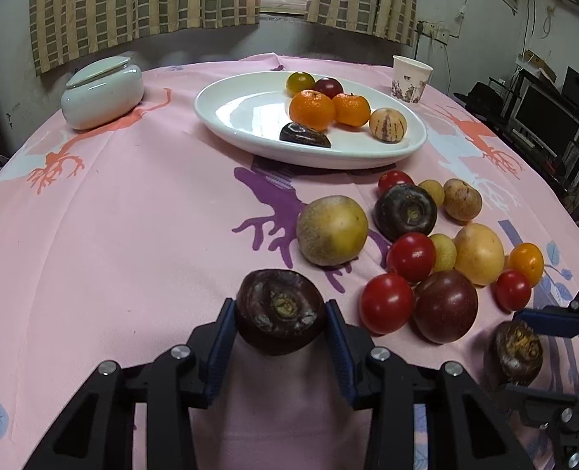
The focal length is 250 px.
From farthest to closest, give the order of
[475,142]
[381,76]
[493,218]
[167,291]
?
[381,76] > [475,142] > [493,218] > [167,291]

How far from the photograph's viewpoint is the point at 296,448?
3.20 inches

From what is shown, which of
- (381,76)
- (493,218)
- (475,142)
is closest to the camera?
(493,218)

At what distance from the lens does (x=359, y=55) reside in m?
0.861

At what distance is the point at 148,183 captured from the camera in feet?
0.588

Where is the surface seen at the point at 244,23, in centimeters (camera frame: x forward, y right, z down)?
(64.5, -14.7, -73.9)

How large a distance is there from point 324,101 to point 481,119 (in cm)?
128.7

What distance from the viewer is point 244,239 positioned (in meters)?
0.154

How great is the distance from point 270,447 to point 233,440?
16 millimetres

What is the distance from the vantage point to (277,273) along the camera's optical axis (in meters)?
0.113

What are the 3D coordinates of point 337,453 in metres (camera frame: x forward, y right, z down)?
(0.080, 0.023, 0.097)

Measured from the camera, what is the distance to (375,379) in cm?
6.8

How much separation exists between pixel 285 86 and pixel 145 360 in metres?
0.356

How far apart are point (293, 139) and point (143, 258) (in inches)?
5.34

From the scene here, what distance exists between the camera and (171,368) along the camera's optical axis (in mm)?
65

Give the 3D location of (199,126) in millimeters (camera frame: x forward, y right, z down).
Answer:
(239, -94, -116)

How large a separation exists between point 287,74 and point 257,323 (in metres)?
0.355

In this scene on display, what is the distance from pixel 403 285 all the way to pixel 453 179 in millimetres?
132

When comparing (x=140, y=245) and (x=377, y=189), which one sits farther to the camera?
(x=377, y=189)

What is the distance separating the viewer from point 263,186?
0.171 m

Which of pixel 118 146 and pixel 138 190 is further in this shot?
pixel 118 146

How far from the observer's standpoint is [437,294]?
0.343 ft
